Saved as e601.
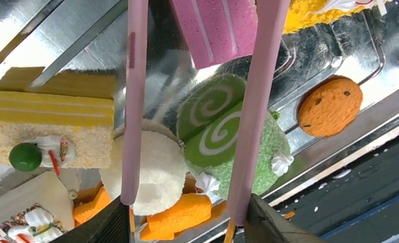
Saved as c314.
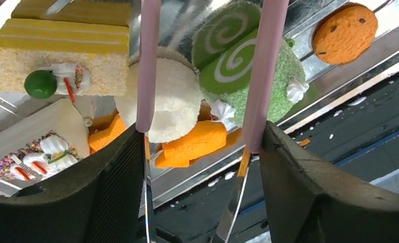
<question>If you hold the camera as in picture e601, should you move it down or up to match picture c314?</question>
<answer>Down</answer>
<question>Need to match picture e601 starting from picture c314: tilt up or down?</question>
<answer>Up</answer>
